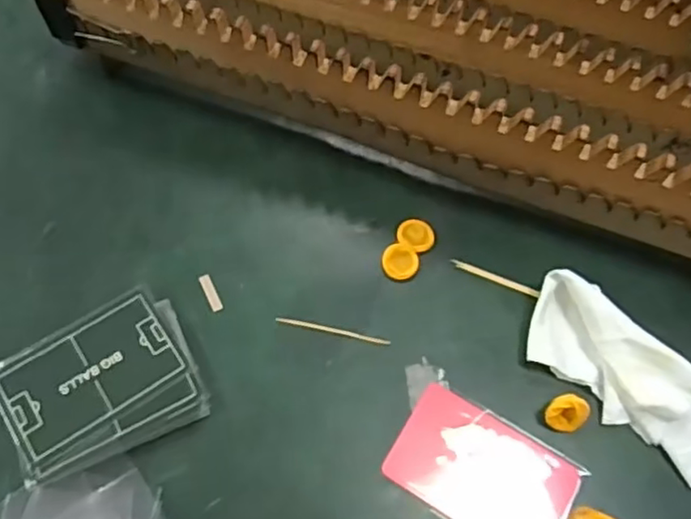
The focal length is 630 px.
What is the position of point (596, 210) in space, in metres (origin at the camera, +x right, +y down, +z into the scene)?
(0.135, -0.026, 0.340)

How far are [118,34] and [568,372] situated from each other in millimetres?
313

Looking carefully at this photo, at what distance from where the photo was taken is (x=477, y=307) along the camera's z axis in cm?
35.0

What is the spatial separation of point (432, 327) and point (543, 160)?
0.105m

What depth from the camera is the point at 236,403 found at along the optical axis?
1.057 ft

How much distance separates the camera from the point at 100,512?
29.4 centimetres

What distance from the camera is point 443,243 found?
363mm

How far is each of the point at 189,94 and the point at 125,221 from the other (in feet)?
0.319

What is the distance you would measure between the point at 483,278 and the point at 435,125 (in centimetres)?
9.0

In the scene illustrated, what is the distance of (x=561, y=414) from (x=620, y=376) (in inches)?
1.37

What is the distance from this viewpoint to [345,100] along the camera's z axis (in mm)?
343

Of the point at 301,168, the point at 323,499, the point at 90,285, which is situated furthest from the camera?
the point at 301,168

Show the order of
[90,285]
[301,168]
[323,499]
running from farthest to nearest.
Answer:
1. [301,168]
2. [90,285]
3. [323,499]

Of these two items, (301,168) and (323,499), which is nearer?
(323,499)

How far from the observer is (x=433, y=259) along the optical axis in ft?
1.181

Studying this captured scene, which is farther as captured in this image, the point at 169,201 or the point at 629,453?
the point at 169,201

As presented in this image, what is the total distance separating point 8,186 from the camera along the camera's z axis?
0.365 metres

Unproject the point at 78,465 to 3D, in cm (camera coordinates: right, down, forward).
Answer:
(-12.6, 9.7, 30.2)

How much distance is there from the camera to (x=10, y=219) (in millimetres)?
358

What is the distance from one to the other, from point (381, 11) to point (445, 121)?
79 mm

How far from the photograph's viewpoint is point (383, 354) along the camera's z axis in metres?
0.338

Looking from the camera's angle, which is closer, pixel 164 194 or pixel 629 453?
pixel 629 453

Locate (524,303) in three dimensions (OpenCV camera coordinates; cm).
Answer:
(9.9, 2.4, 35.0)
